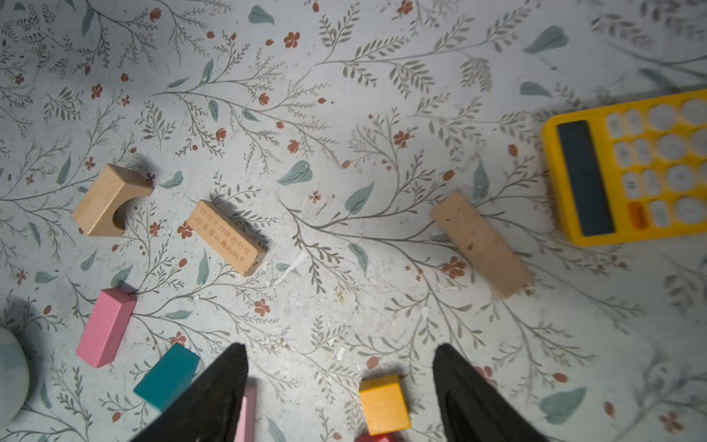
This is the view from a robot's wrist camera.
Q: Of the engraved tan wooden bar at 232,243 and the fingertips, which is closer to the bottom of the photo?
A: The fingertips
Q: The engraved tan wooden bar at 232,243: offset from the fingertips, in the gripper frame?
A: 0.092 m to the left, 0.029 m down and 0.120 m forward
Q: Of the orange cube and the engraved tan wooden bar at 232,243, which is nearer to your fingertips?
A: The orange cube
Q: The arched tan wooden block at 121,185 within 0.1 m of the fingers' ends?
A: No
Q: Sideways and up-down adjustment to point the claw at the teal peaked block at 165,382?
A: 0.145 m to the left and 0.123 m down
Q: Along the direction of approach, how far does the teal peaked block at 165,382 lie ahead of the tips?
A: 0.066 m
